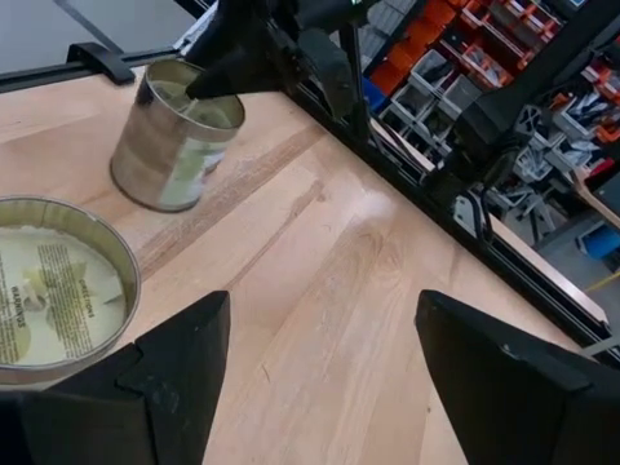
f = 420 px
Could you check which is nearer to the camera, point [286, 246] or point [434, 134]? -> Point [286, 246], I think.
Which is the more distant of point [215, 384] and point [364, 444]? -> Point [364, 444] is further.
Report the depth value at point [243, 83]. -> Looks like 30.6 centimetres.
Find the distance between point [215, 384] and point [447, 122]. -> Estimated: 224.1 centimetres.
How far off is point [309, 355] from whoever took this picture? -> 31.7 centimetres.
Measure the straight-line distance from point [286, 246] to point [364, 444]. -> Approximately 17.5 centimetres.
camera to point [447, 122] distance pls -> That's 213.6 centimetres.
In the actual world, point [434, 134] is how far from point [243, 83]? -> My estimate is 200.4 centimetres.
